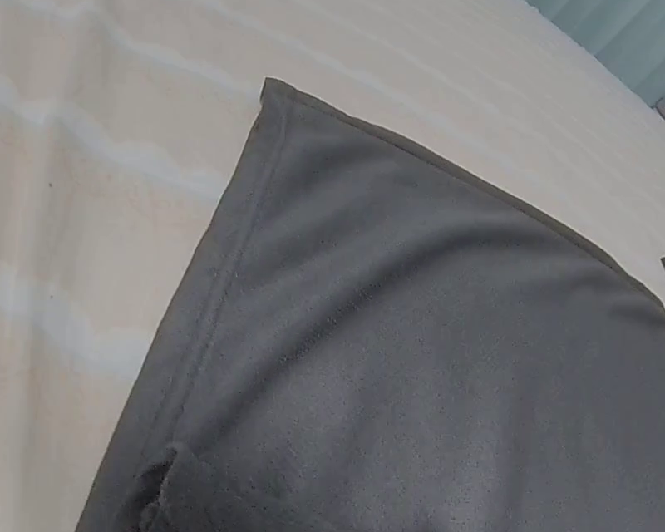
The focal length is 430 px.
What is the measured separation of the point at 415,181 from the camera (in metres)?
0.217

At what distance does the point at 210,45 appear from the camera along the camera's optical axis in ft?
0.746

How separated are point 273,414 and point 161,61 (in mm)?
182

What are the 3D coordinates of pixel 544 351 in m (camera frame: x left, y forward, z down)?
(-0.102, 0.192, 0.038)

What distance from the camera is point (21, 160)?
0.137 m

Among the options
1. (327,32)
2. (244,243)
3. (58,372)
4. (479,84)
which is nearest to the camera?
(58,372)

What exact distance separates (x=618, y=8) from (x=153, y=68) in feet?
5.578

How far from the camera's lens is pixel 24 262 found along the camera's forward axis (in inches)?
4.59

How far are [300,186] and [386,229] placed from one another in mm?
41

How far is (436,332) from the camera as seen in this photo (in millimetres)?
167

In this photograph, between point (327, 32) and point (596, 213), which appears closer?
point (327, 32)

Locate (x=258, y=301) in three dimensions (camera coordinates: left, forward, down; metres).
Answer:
(0.025, 0.142, 0.011)

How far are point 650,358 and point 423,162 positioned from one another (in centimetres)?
19.7

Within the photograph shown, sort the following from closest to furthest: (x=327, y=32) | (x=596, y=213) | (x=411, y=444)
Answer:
1. (x=411, y=444)
2. (x=327, y=32)
3. (x=596, y=213)

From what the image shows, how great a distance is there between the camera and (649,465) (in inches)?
7.28

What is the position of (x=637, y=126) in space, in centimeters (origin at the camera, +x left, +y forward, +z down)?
(-60.4, 75.2, -29.8)

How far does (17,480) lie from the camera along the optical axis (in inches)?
3.34

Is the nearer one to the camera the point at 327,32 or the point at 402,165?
the point at 402,165

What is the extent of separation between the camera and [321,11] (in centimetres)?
31.7

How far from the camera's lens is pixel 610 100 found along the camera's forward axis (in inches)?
29.44

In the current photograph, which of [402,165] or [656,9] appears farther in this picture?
[656,9]

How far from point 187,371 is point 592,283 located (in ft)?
0.810

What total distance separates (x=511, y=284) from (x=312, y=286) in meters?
0.110
